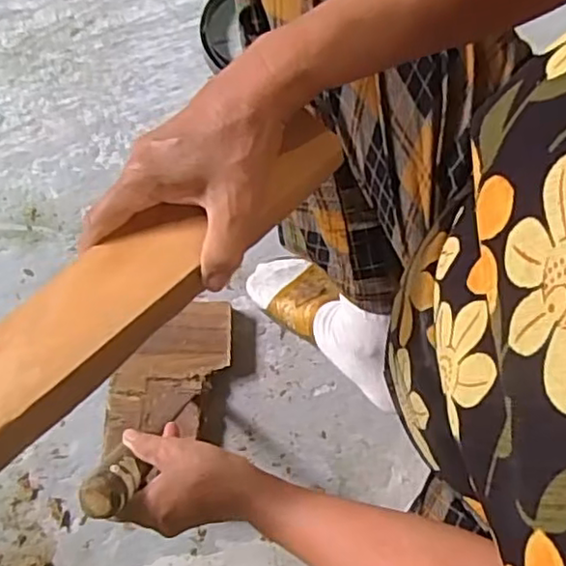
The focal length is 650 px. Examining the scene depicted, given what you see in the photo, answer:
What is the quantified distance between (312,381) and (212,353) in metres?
0.11

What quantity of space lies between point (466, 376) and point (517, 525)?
0.08m

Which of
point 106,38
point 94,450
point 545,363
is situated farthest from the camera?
point 106,38

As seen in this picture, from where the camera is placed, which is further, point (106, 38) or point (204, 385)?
point (106, 38)

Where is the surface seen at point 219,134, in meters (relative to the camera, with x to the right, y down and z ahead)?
(-0.033, -0.074, 0.340)

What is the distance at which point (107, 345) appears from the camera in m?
0.34

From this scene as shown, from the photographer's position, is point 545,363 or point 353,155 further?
point 353,155

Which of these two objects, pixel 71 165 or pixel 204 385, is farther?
pixel 71 165

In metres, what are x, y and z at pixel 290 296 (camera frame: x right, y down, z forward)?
(0.007, 0.015, 0.679)

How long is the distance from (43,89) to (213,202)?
554 millimetres

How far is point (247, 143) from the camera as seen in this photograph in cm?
33.7

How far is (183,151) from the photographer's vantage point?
0.34 m

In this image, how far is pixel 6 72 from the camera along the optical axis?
31.77 inches

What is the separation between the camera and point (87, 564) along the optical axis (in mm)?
617

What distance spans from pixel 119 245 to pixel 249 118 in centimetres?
9.9

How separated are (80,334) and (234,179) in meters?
0.12

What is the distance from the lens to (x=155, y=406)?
654 millimetres

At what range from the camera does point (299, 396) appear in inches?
26.85

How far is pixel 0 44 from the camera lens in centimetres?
81.9

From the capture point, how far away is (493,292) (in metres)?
0.27

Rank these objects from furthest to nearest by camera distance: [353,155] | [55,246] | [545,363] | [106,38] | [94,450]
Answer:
[106,38] > [55,246] > [94,450] > [353,155] > [545,363]

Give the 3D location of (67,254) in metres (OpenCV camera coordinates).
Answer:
(-0.243, -0.030, 0.733)

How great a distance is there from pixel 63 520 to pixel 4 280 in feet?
0.88
